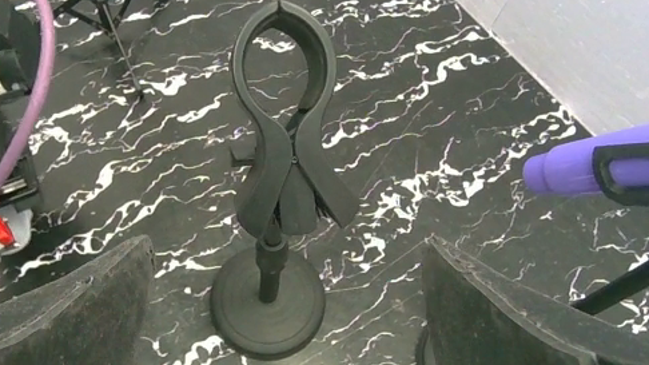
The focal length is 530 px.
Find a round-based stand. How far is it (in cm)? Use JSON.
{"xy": [265, 329], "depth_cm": 47.7}
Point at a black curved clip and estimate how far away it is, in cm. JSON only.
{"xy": [291, 187], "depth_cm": 22.3}
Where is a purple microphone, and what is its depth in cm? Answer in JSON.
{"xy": [561, 171], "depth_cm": 29.2}
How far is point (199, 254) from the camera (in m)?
0.53
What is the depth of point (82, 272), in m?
0.11
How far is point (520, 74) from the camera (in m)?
0.68
